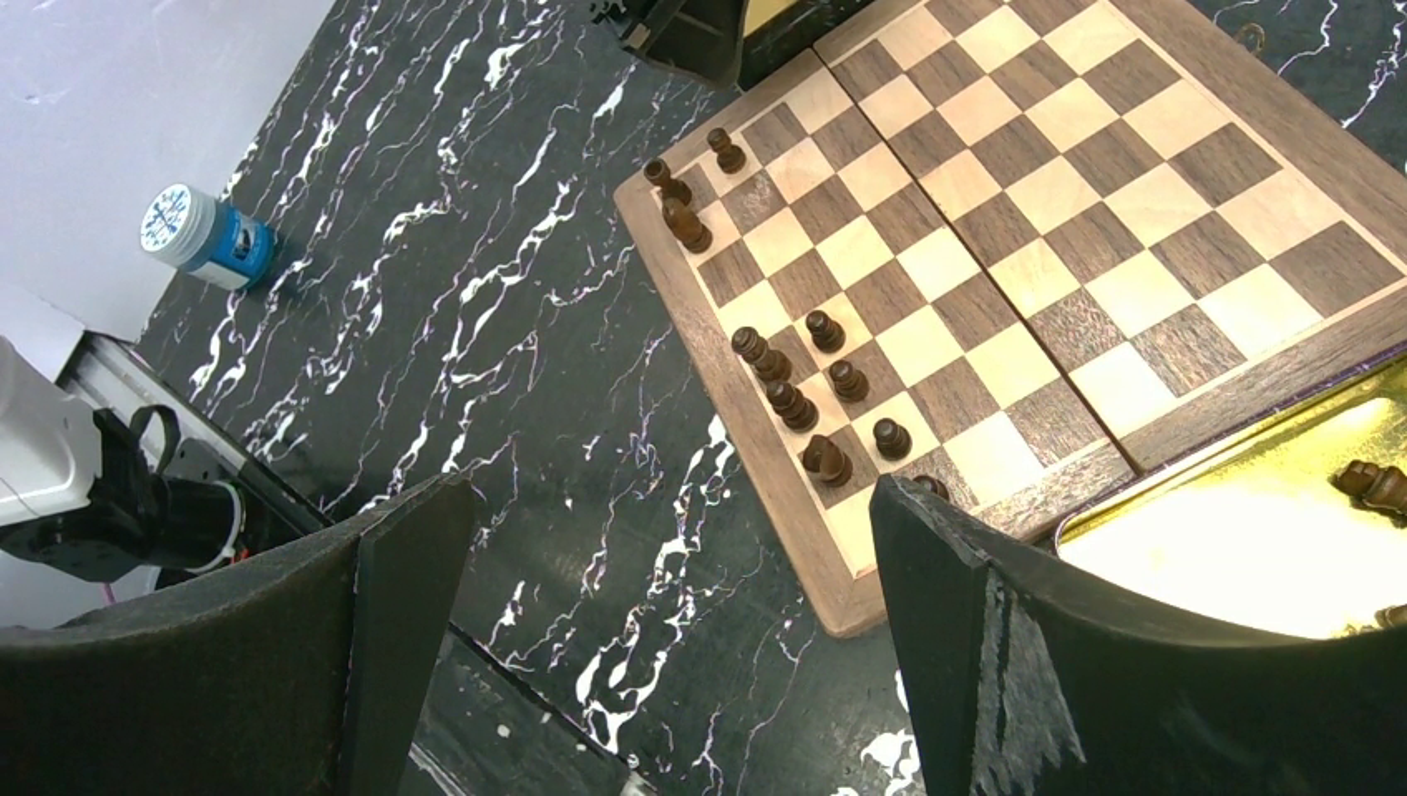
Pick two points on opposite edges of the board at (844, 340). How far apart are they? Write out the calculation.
True size ≈ 14.1 cm
Opposite edges: (722, 415), (975, 261)
Apparent size = sqrt((975 - 722)^2 + (415 - 261)^2) = 296 px
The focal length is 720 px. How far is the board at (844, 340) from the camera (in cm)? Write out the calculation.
Depth = focal length * true size / apparent size = 720 * 14.1 / 296 = 34.3 cm
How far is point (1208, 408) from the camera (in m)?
0.28
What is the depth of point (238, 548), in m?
0.50
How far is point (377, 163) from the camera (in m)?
0.58
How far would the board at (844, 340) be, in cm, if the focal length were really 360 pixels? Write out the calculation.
Depth = focal length * true size / apparent size = 360 * 14.1 / 296 = 17.1 cm
